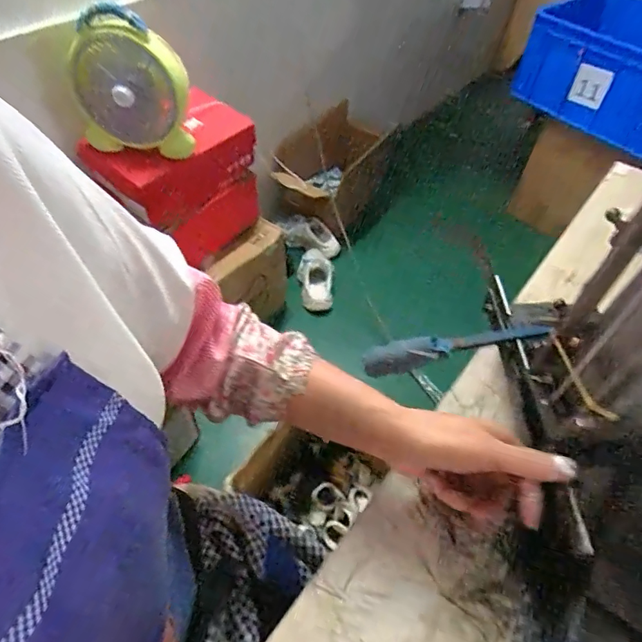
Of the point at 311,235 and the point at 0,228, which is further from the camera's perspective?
the point at 311,235

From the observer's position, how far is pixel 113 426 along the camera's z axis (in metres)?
0.22

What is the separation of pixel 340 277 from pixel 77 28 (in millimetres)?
957

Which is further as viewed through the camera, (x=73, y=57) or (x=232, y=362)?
(x=73, y=57)

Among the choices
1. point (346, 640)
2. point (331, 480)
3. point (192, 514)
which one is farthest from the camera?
point (331, 480)

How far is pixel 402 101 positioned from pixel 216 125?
1.425 feet

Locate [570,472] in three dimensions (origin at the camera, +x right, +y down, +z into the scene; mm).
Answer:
(172, 105, 311)

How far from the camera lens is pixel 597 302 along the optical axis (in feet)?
1.04

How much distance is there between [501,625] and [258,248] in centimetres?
98.9

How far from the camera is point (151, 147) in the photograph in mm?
934

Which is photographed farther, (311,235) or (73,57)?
(311,235)

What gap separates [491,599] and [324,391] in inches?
8.15

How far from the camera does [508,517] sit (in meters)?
0.34

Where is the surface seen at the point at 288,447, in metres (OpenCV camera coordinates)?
(-0.074, 0.287, 1.031)

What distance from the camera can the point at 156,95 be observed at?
2.874 ft

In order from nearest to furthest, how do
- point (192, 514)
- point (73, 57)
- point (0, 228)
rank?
1. point (0, 228)
2. point (192, 514)
3. point (73, 57)

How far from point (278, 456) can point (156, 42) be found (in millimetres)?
861

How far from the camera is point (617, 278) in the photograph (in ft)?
0.97

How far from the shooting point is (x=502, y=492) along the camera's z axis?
1.123 feet

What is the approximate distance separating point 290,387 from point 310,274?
1.08 m

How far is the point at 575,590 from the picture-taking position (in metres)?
0.34

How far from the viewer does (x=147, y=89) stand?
2.845 ft

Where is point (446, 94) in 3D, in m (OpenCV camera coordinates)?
(0.250, -0.449, 0.900)
